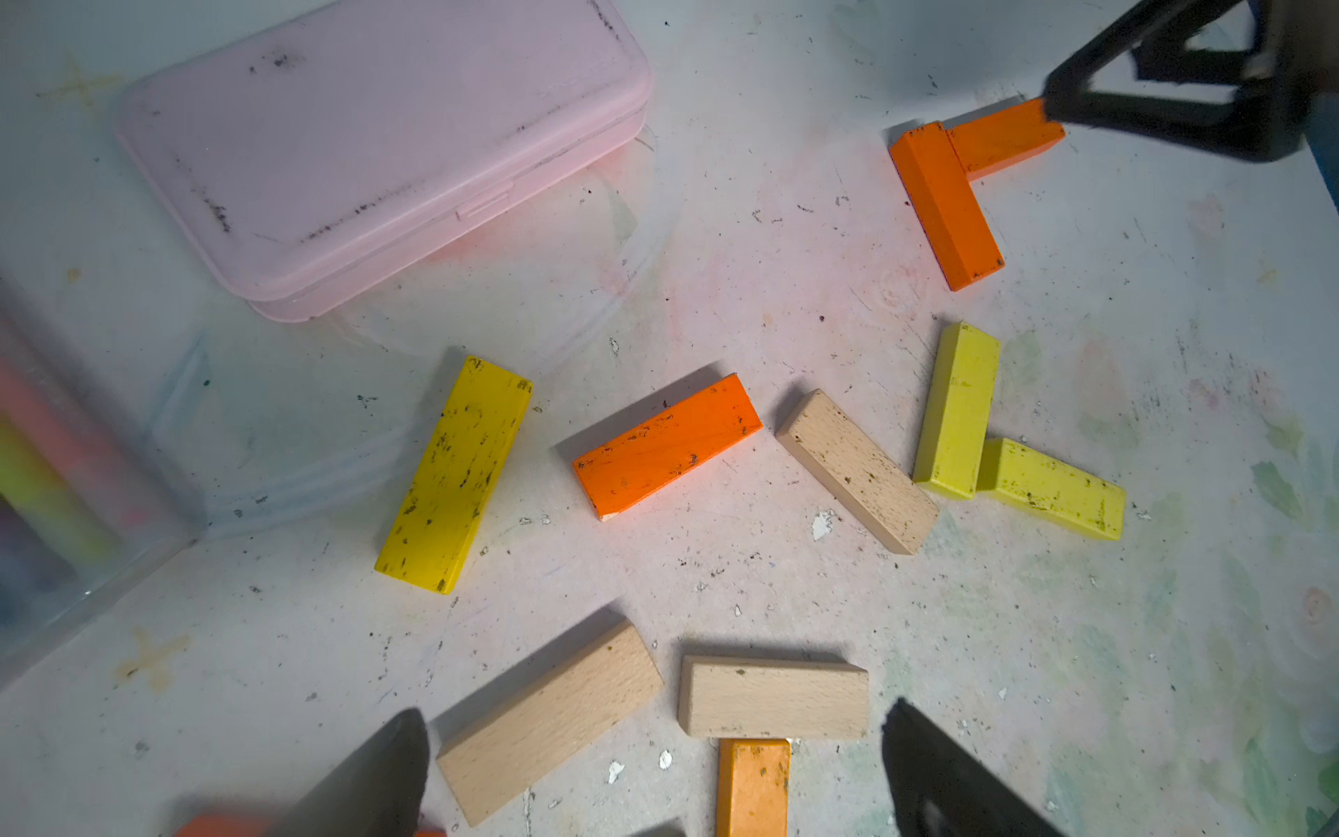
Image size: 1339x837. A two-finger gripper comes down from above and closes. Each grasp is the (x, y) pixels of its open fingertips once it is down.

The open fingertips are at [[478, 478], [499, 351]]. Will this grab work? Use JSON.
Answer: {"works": false, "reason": "finger_hits_object"}

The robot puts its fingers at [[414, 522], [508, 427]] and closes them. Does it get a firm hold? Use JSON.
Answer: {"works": false, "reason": "too_narrow"}

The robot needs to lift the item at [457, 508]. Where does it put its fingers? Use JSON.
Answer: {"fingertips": [[401, 449], [521, 496]]}

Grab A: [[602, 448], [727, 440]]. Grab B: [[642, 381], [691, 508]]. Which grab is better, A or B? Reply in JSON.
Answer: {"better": "B", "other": "too_narrow"}

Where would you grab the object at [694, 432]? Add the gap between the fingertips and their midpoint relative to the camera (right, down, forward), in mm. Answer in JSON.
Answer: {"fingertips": [[642, 395], [691, 495]], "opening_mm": 50, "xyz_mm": [5, 0, 223]}

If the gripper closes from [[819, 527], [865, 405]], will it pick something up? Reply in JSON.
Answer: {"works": true}

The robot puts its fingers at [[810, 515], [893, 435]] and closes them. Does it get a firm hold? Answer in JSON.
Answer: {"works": true}

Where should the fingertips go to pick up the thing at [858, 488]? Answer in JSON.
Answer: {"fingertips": [[825, 513], [877, 433]]}

